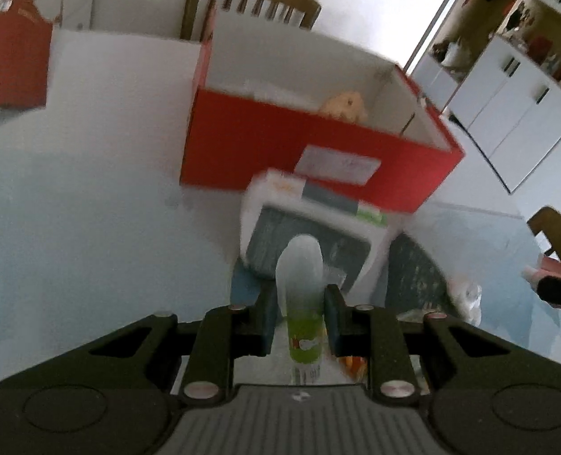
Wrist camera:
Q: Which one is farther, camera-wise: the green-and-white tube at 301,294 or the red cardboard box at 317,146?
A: The red cardboard box.
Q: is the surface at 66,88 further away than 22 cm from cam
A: Yes.
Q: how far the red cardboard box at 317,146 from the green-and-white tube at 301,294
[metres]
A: 0.172 m.
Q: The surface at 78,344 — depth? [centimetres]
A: 19.2 cm.
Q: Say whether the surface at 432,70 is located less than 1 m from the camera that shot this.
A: No.
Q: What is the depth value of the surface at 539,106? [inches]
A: 62.7 in.
